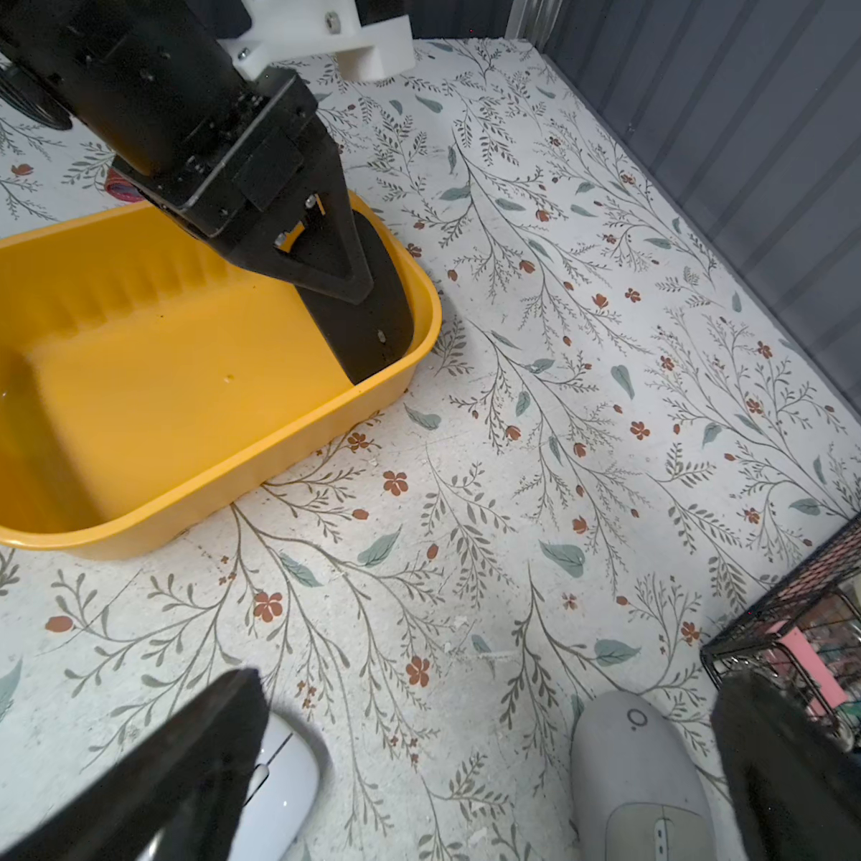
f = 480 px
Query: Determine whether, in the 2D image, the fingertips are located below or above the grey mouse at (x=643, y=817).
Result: The fingertips appear above the grey mouse at (x=643, y=817) in the 2D image.
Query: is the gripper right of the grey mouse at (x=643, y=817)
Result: Nope
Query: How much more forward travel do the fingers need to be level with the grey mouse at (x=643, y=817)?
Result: 6.6 centimeters in the pointing direction.
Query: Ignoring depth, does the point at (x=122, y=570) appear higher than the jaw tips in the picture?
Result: Yep.
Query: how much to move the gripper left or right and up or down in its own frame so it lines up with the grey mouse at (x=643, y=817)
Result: Move the gripper 7.0 centimeters to the right and 17.4 centimeters down.
